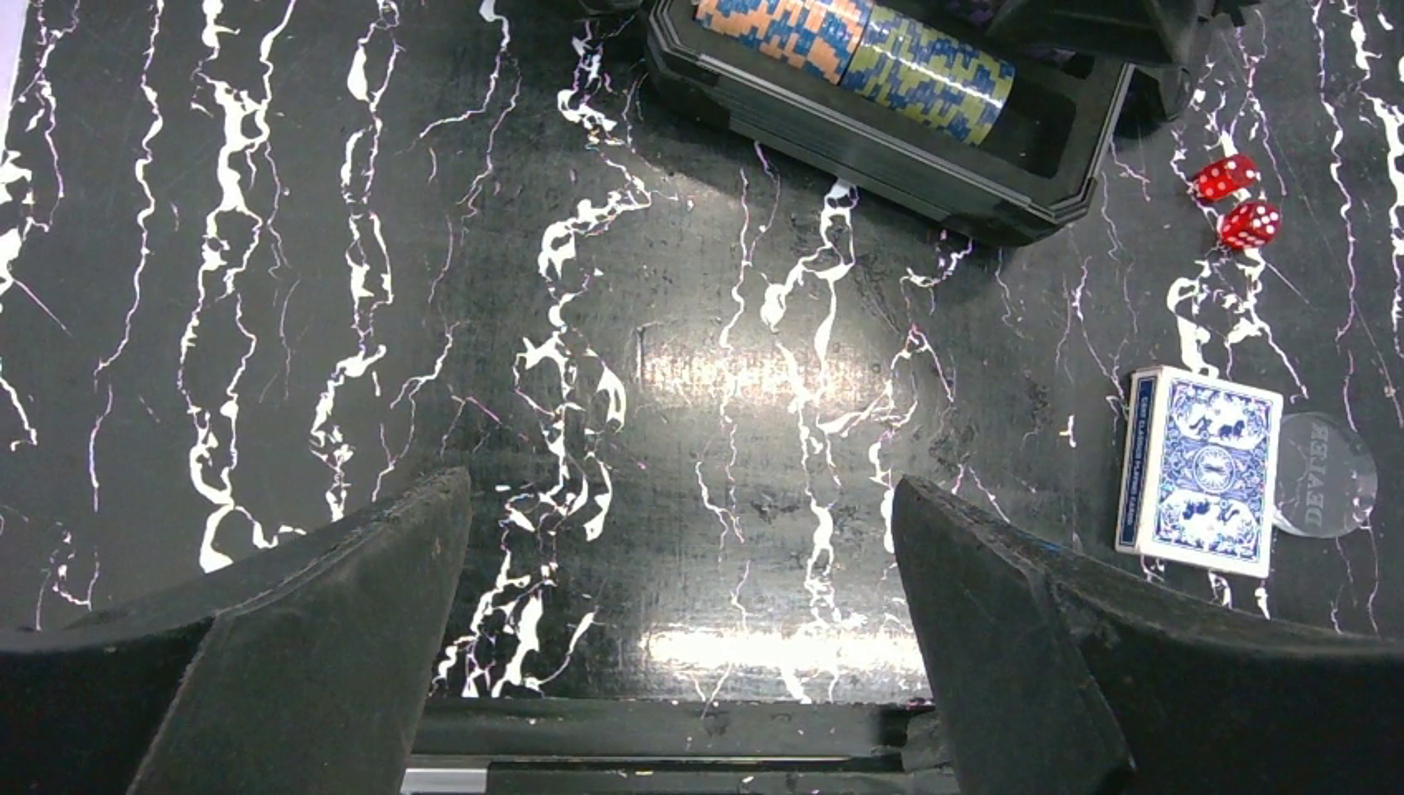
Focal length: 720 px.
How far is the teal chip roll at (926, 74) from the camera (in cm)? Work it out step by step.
Actual span ≈ 6.6 cm
Edges: (858, 45), (1002, 108)
Span in the image = √((1002 − 858)² + (108 − 45)²) = 157 px
Distance = focal length × actual span ÷ span in the image = 720 × 6.6 ÷ 157 = 30.3 cm
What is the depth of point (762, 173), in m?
0.352
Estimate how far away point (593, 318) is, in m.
0.335
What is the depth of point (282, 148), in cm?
33.0
